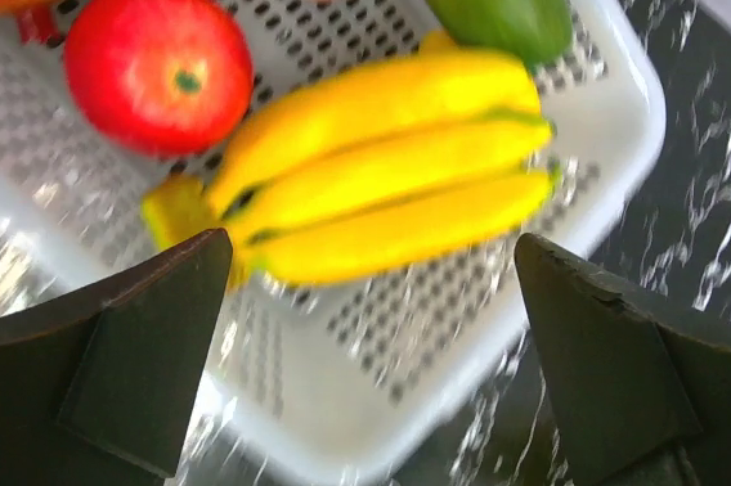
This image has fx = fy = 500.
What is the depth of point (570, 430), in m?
0.109
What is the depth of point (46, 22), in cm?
22.6
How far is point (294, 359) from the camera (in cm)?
25.4
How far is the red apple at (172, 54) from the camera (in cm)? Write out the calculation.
True span ≈ 7.5 cm
Edges: (97, 129), (220, 7)
Apparent span = √((220 - 97)² + (129 - 7)²) = 173 px
Depth = focal length · true span / apparent span = 500 · 7.5 / 173 = 21.7 cm
